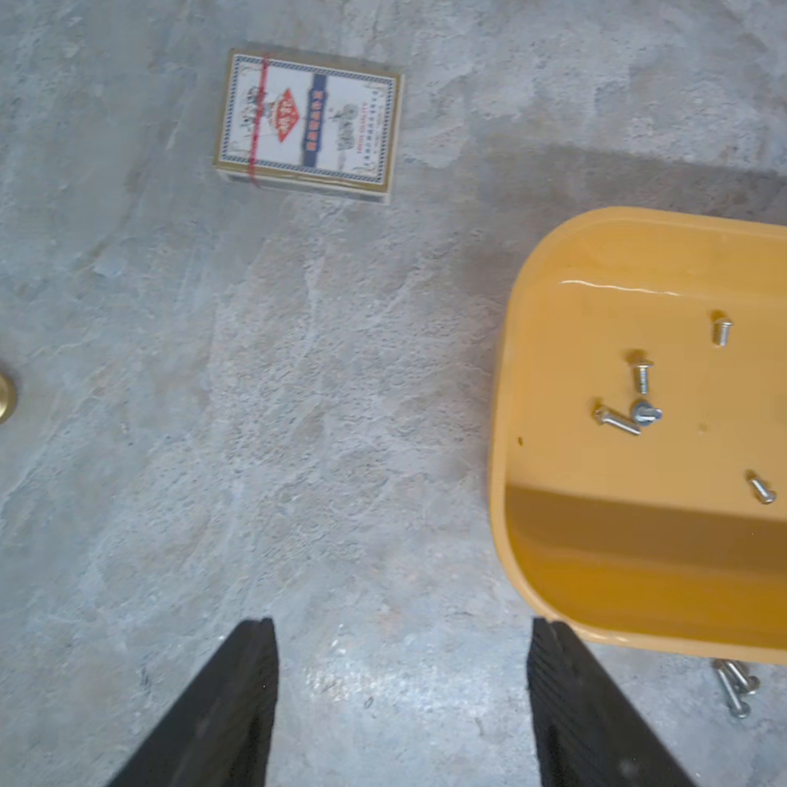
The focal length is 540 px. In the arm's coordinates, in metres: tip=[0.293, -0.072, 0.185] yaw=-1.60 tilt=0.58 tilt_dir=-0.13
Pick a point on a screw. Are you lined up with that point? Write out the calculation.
Screw: at (739, 705)
Going straight down, the gripper lands at: (385, 483)
Offset right in the picture ≈ 0.172 m
Offset up in the picture ≈ -0.100 m
Picture right, in the arm's axes = (cos(yaw), sin(yaw)) = (cos(-1.60), sin(-1.60)) = (-0.029, -1.000)
Picture up, in the arm's axes = (-sin(yaw), cos(yaw)) = (1.000, -0.029)
Move = offset right × picture right + offset up × picture up = 0.172 × (-0.029, -1.000) + (-0.100) × (1.000, -0.029) = (-0.105, -0.169) m
Goal = tip + move = (0.293, -0.072) + (-0.105, -0.169) = (0.188, -0.241) m
Length of the move = √((-0.105)² + (-0.169)²) = 0.199 m
Lined up (within 0.02 m)? 0.199 ≥ 0.02, so no
